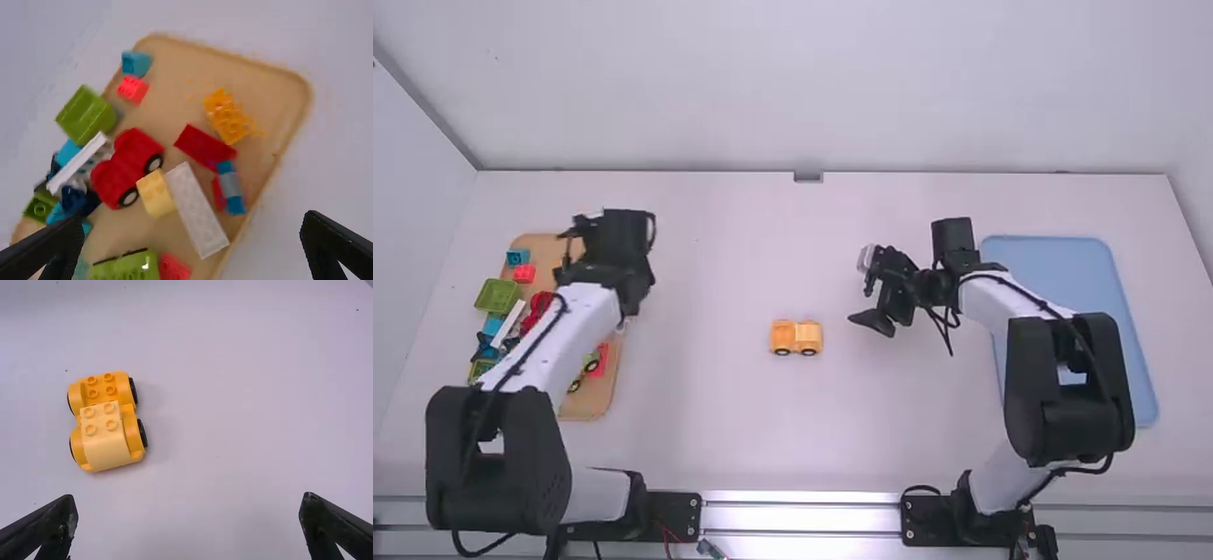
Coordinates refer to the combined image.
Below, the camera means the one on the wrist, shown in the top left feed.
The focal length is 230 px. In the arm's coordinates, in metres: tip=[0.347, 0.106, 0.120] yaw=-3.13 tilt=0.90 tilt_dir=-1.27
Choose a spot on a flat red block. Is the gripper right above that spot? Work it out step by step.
Flat red block: at (204, 146)
Where the gripper would land: (242, 231)
Error right in the picture ≈ -0.031 m
Error up in the picture ≈ 0.086 m
Picture right, in the arm's axes = (cos(yaw), sin(yaw)) = (cos(-3.13), sin(-3.13)) = (-1.000, -0.012)
Picture up, in the arm's axes = (-sin(yaw), cos(yaw)) = (0.012, -1.000)
Move = error right × picture right + error up × picture up = -0.031 × (-1.000, -0.012) + 0.086 × (0.012, -1.000) = (0.032, -0.086) m
Goal = tip + move = (0.347, 0.106) + (0.032, -0.086) = (0.379, 0.020) m
Distance to move = √(0.032² + (-0.086)²) = 0.092 m
Lined up (within 0.02 m)? 0.092 ≥ 0.02, so no
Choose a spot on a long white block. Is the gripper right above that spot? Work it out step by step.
Long white block: at (197, 210)
Where the gripper would land: (242, 231)
Error right in the picture ≈ -0.043 m
Error up in the picture ≈ 0.020 m
Picture right, in the arm's axes = (cos(yaw), sin(yaw)) = (cos(-3.13), sin(-3.13)) = (-1.000, -0.012)
Picture up, in the arm's axes = (-sin(yaw), cos(yaw)) = (0.012, -1.000)
Move = error right × picture right + error up × picture up = -0.043 × (-1.000, -0.012) + 0.020 × (0.012, -1.000) = (0.043, -0.019) m
Goal = tip + move = (0.347, 0.106) + (0.043, -0.019) = (0.390, 0.087) m
Distance to move = √(0.043² + (-0.019)²) = 0.047 m
Lined up (within 0.02 m)? 0.047 ≥ 0.02, so no
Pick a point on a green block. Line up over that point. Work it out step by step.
Green block: at (87, 115)
Where the gripper would land: (242, 231)
Error right in the picture ≈ -0.186 m
Error up in the picture ≈ 0.144 m
Picture right, in the arm's axes = (cos(yaw), sin(yaw)) = (cos(-3.13), sin(-3.13)) = (-1.000, -0.012)
Picture up, in the arm's axes = (-sin(yaw), cos(yaw)) = (0.012, -1.000)
Move = error right × picture right + error up × picture up = -0.186 × (-1.000, -0.012) + 0.144 × (0.012, -1.000) = (0.188, -0.142) m
Goal = tip + move = (0.347, 0.106) + (0.188, -0.142) = (0.535, -0.036) m
Distance to move = √(0.188² + (-0.142)²) = 0.236 m
Lined up before the move (within 0.02 m)? 0.236 ≥ 0.02, so no
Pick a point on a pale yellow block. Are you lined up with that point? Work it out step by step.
Pale yellow block: at (155, 193)
Where the gripper would land: (242, 231)
Error right in the picture ≈ -0.089 m
Error up in the picture ≈ 0.039 m
Picture right, in the arm's axes = (cos(yaw), sin(yaw)) = (cos(-3.13), sin(-3.13)) = (-1.000, -0.012)
Picture up, in the arm's axes = (-sin(yaw), cos(yaw)) = (0.012, -1.000)
Move = error right × picture right + error up × picture up = -0.089 × (-1.000, -0.012) + 0.039 × (0.012, -1.000) = (0.089, -0.038) m
Goal = tip + move = (0.347, 0.106) + (0.089, -0.038) = (0.436, 0.068) m
Distance to move = √(0.089² + (-0.038)²) = 0.097 m
Lined up (within 0.02 m)? 0.097 ≥ 0.02, so no
